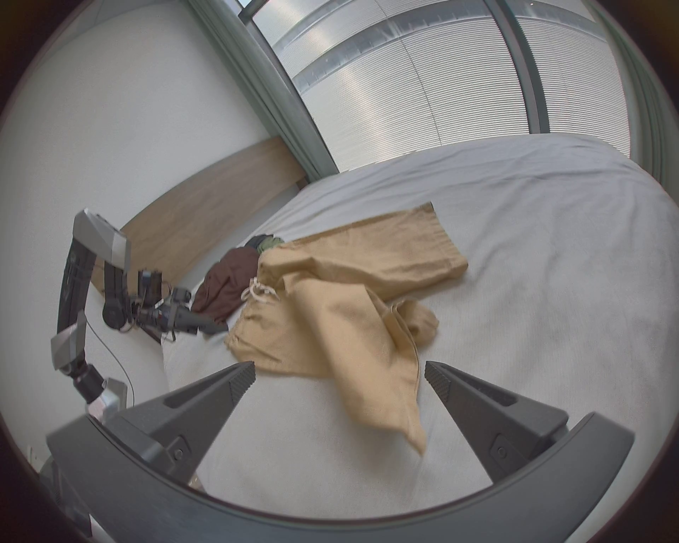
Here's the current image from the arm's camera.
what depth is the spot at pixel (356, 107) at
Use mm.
948 mm
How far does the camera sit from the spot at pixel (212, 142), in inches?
33.9 in
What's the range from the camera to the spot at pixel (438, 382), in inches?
2.9 in
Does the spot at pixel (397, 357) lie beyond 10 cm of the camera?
yes
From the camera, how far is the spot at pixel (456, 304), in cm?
19.9 cm
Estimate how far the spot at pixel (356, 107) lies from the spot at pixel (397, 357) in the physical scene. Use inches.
54.7 in
